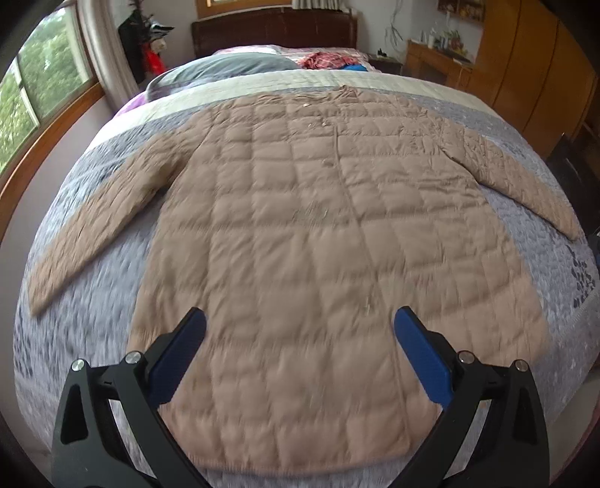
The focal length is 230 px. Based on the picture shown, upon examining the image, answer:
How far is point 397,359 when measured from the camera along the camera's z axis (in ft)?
0.557

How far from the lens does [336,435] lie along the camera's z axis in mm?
140

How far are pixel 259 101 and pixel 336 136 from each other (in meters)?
0.193

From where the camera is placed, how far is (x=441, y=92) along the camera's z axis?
52.4cm

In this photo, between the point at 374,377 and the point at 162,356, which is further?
the point at 374,377

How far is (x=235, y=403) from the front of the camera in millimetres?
154

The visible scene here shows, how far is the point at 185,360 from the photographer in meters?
0.081

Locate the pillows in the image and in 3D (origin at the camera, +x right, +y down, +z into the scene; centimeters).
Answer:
[225,68], at (-31.5, -73.8, 69.5)

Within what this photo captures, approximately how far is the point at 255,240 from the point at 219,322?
0.290 ft

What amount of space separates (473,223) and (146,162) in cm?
49.0

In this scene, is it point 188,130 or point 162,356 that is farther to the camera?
point 188,130

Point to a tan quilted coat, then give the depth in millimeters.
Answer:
(300,233), 235 millimeters

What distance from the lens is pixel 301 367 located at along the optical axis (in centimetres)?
17.1

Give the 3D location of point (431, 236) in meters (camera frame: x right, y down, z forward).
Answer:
(0.147, -0.012, 0.231)

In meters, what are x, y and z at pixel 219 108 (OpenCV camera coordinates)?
(-0.167, -0.280, 0.382)

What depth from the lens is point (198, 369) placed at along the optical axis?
167 mm

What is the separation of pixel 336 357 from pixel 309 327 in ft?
0.115

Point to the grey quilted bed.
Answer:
(67,199)

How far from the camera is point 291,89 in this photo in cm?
46.5

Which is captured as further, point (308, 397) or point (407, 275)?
point (407, 275)
